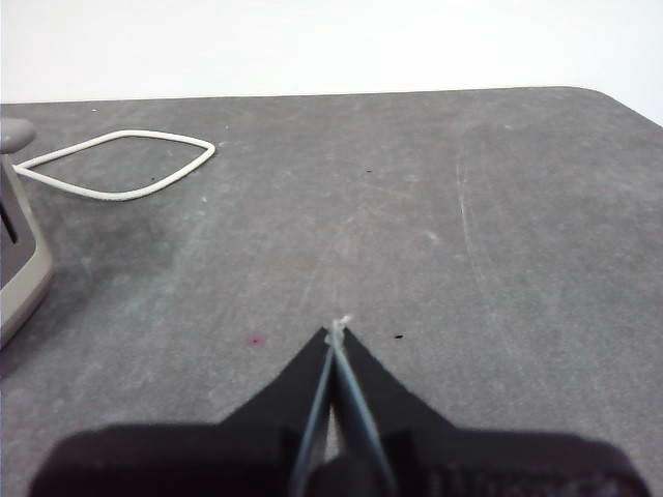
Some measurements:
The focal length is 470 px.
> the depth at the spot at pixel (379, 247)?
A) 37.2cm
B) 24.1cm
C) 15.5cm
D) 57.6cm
A)
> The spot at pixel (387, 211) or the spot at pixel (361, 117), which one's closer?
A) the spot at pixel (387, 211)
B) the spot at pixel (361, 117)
A)
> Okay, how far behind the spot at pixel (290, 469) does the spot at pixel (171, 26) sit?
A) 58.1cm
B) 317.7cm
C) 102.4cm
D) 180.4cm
A)
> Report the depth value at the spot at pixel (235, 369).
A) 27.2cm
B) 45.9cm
A)
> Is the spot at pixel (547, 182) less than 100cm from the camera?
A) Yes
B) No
A)
